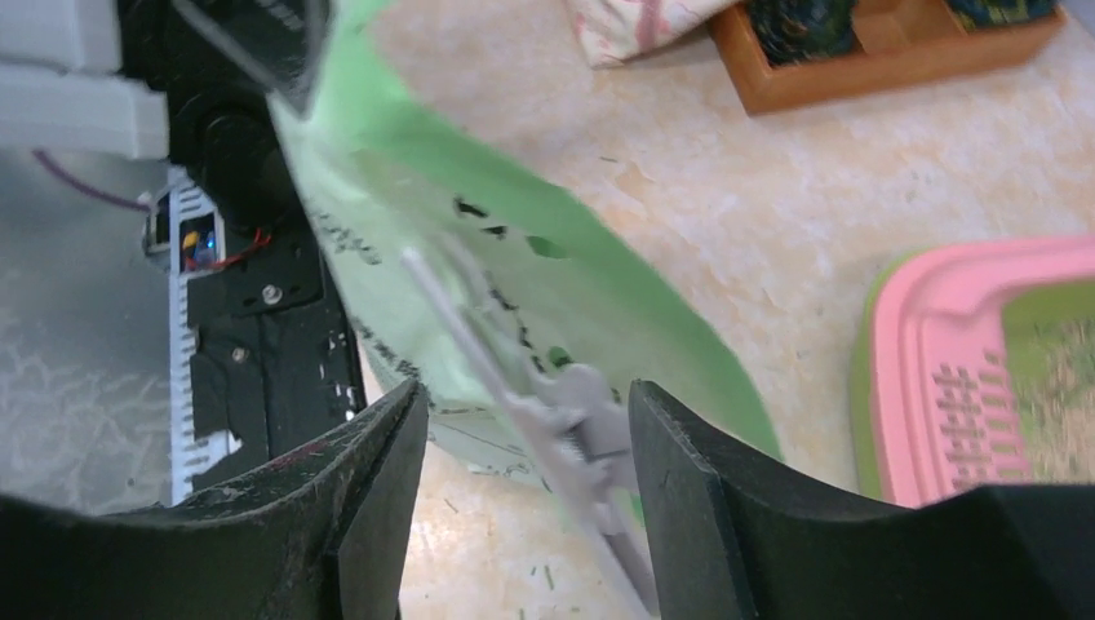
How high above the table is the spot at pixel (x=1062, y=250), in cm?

11.2 centimetres

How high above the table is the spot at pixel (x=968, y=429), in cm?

9.7 centimetres

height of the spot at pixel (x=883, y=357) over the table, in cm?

8.9 centimetres

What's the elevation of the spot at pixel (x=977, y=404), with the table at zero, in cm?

9.7 centimetres

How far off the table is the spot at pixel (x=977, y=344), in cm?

10.2 centimetres

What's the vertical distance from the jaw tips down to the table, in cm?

23.9 centimetres

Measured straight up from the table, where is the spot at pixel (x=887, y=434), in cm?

8.8 centimetres

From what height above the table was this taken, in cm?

38.4 centimetres

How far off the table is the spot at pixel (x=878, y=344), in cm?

8.9 centimetres

